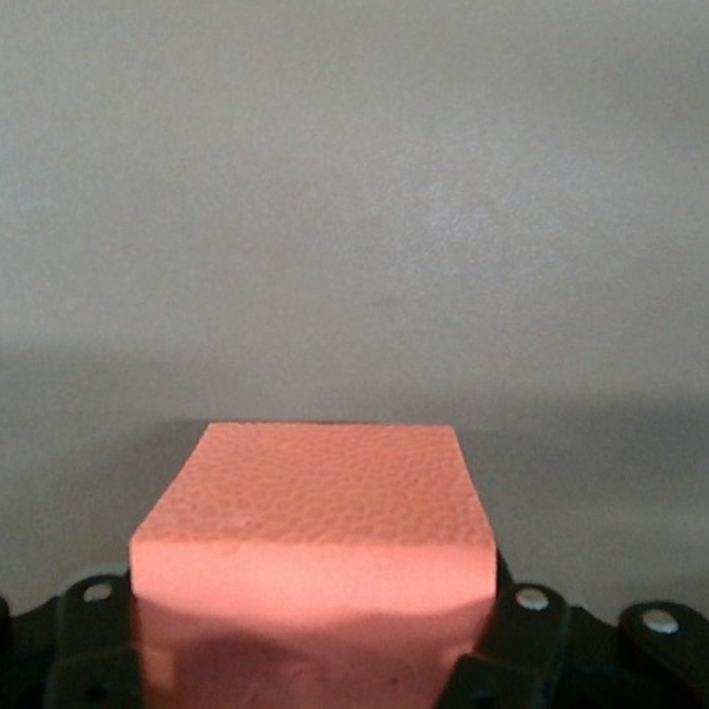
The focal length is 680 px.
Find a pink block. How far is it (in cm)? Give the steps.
Position in the image: (315, 559)
Endpoints: (131, 566), (495, 566)
Size in the image = 495 - 131 = 364 px
True size ≈ 5.8 cm
Depth = focal length · true size / size in the image = 680 · 5.8 / 364 = 10.8 cm
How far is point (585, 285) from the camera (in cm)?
20.9
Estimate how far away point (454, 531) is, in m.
0.112
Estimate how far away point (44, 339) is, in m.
0.183
